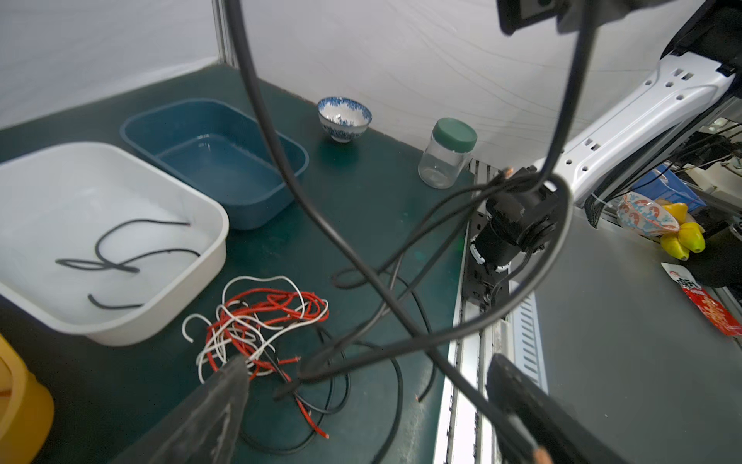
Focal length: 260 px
If the camera had to face away from the blue tub seen at x=216, y=116, which way would it rotate, left or right? Right.
After mirroring the image top-to-bottom, is the blue tub seen at x=216, y=116 on the right or left side? Left.
